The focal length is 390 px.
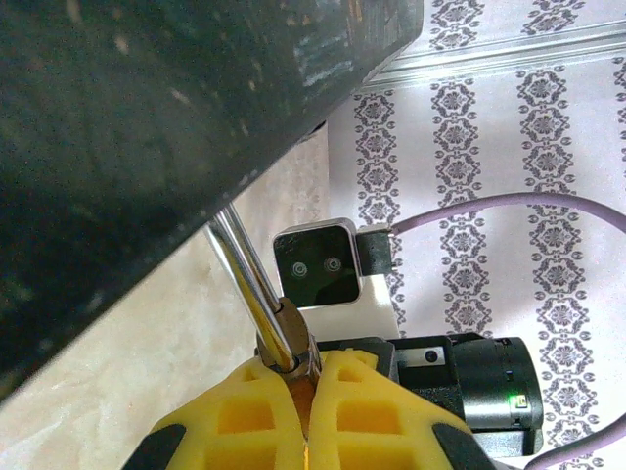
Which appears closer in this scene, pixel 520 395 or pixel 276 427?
pixel 276 427

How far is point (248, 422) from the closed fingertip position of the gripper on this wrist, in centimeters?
2.5

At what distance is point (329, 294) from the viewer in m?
0.20

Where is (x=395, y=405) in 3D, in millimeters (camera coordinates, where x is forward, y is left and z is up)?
(70, -16, -30)

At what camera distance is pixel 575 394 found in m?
0.56

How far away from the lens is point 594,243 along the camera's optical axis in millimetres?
574

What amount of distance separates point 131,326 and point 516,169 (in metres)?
0.63

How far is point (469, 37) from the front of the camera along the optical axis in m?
0.59

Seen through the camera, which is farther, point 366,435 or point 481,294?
point 481,294

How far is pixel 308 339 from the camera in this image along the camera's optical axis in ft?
0.31

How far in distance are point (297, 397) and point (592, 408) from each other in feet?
2.22

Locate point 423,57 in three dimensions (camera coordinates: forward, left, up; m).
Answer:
(0.638, -0.194, 0.302)

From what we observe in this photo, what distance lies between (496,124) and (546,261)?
233mm

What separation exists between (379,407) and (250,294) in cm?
3.4

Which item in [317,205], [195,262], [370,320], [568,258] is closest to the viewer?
[370,320]

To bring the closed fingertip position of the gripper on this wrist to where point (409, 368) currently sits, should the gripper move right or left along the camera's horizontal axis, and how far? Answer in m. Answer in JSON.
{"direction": "right", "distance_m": 0.050}

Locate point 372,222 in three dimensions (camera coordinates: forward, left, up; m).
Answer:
(0.668, -0.113, 0.027)

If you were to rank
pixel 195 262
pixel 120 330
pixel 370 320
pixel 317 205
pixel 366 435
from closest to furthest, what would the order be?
pixel 366 435
pixel 120 330
pixel 370 320
pixel 195 262
pixel 317 205

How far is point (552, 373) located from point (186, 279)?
59.5 centimetres

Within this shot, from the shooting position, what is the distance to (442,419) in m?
0.06

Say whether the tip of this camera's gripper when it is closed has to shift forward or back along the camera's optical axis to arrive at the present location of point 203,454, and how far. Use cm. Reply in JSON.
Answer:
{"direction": "back", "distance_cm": 3.7}

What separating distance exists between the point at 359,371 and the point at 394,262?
0.58 metres

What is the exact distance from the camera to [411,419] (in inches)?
2.54

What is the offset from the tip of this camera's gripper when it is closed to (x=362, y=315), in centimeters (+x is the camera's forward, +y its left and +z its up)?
(10.3, -2.8, -0.5)

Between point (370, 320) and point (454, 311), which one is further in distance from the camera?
point (454, 311)

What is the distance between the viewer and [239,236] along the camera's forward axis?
7.7cm

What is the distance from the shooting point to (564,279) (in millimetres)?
580
